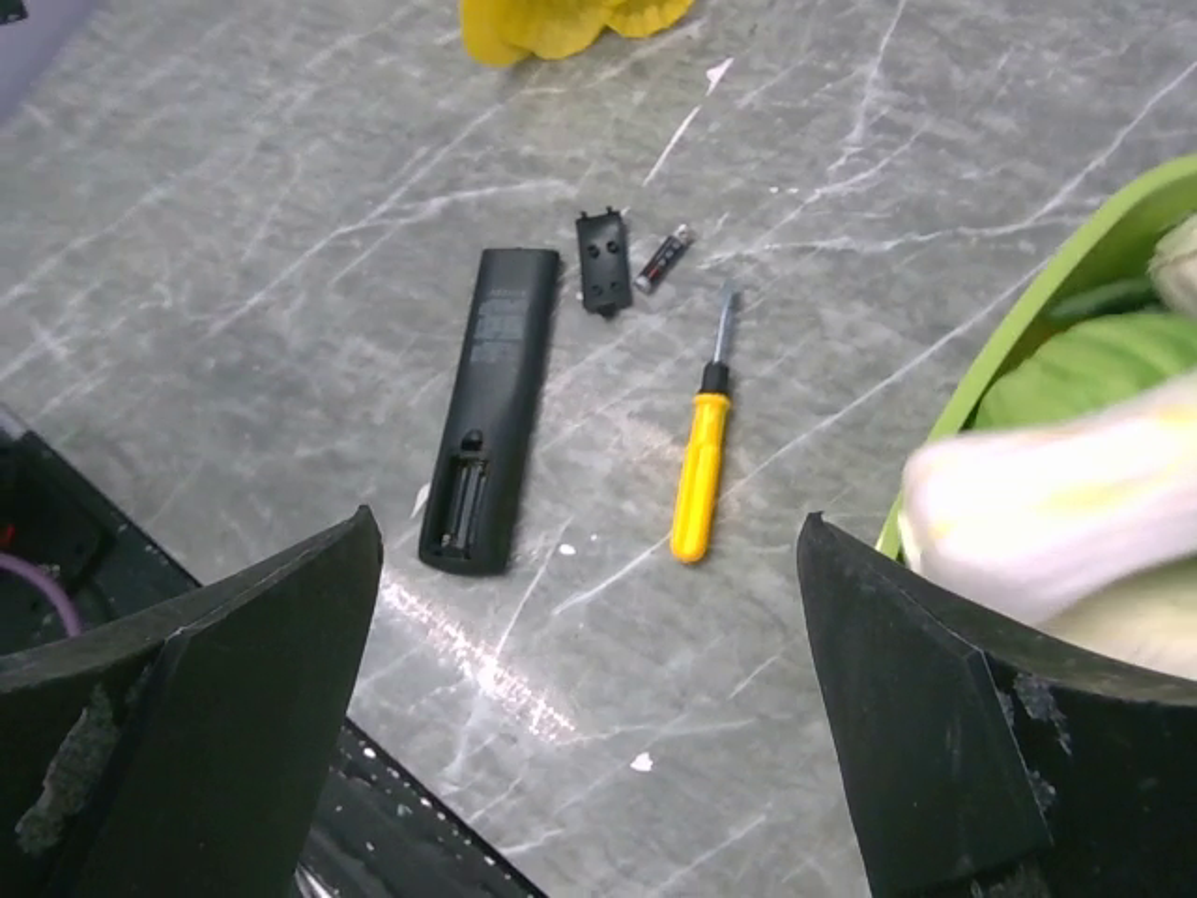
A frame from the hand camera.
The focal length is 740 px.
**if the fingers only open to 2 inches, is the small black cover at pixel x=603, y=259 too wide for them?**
No.

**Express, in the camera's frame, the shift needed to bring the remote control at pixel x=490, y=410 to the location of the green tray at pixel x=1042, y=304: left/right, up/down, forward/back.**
Right by 8.9 inches / up by 1.4 inches / back by 4.3 inches.

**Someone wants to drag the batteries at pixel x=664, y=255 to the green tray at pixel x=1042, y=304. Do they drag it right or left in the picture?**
Right.

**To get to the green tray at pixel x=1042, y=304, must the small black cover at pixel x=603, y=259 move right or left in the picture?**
Right.

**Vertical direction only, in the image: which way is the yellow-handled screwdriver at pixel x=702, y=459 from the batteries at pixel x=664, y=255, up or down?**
Down.

